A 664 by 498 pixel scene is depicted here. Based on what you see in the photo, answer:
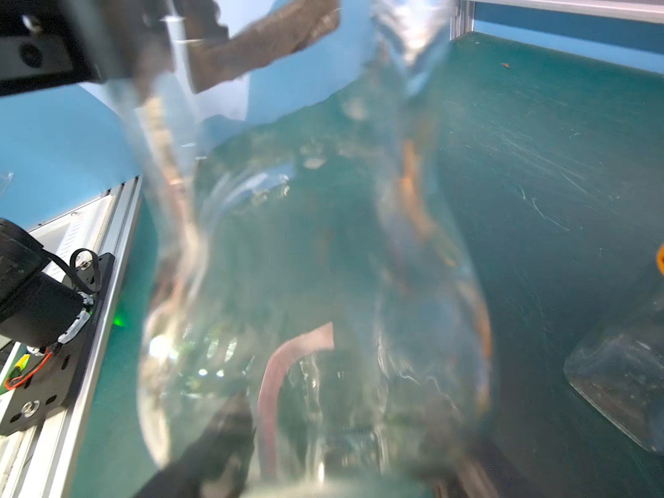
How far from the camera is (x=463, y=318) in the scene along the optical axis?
0.233m

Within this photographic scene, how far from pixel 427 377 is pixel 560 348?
94mm

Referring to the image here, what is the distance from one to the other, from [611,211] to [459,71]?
358 mm

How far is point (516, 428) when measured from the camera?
184mm

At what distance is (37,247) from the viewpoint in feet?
0.918

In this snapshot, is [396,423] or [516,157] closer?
[396,423]

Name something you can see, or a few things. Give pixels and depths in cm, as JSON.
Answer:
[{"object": "pink strip", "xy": [276, 387], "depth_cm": 23.9}]

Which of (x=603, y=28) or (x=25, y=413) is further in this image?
(x=603, y=28)

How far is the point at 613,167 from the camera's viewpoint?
0.920 ft

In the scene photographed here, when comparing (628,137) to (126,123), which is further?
(126,123)

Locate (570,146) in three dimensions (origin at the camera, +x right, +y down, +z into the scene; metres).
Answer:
(0.270, -0.108, 0.312)

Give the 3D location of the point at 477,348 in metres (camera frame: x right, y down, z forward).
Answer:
(0.111, 0.070, 0.217)

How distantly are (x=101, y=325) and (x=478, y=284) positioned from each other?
0.407 m

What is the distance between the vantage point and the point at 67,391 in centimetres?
27.6

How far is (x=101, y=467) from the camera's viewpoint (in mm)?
240

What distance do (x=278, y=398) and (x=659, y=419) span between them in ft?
0.796

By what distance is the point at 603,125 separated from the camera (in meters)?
0.318

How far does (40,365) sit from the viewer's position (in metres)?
0.299
